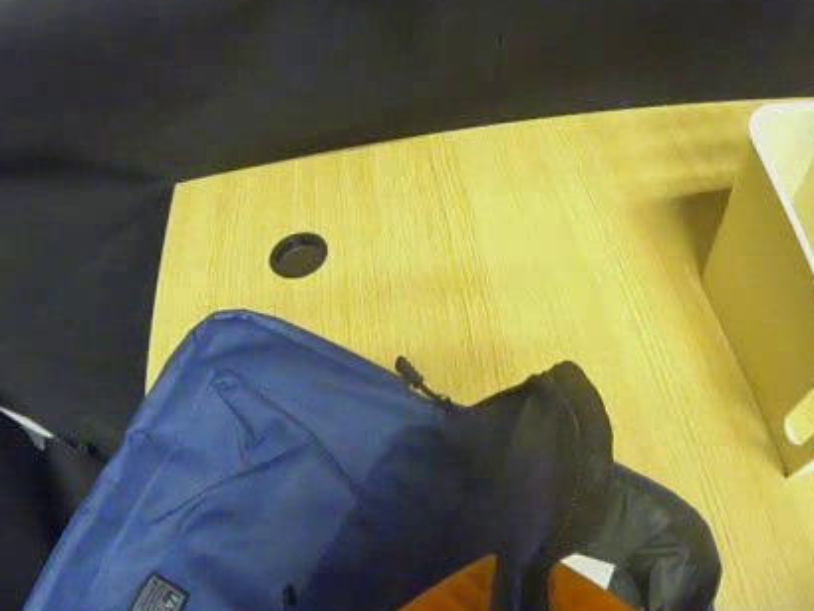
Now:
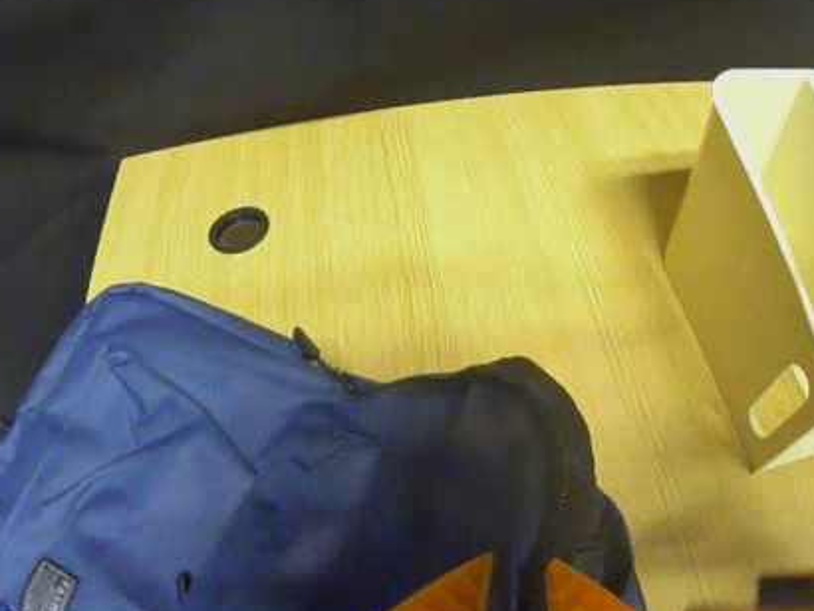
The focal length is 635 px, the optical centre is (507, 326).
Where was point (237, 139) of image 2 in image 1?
[289, 165]
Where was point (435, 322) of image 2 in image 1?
[491, 340]
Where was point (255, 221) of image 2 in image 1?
[313, 245]
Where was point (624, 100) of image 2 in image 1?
[660, 123]
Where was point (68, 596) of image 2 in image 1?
[176, 609]
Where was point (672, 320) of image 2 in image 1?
[712, 335]
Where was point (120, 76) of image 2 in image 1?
[176, 107]
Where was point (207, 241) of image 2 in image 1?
[267, 265]
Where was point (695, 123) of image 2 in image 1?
[730, 147]
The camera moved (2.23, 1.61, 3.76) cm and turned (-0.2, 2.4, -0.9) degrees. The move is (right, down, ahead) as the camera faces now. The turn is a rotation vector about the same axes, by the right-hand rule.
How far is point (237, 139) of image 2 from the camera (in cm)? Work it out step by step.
Match in image 1: (289, 165)
Lens distortion: too large to triangulate
Depth by eye ≈ 62.0 cm
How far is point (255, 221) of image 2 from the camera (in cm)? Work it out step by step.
Match in image 1: (313, 245)
Lens distortion: too large to triangulate
Depth by eye ≈ 56.1 cm
